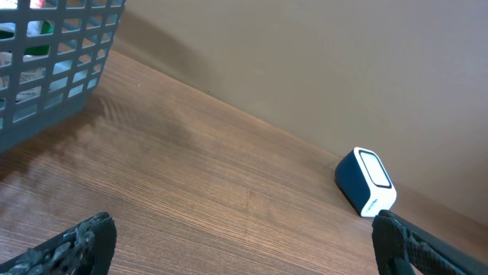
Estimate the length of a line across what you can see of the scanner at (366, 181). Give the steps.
Real size: about 10.1 cm
Edges: (346, 197), (384, 169)
Size in pixels = sqrt((384 - 346)^2 + (197 - 169)^2) = 47 px
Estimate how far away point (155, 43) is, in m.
0.57
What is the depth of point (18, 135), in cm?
26.2
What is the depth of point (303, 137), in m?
0.67
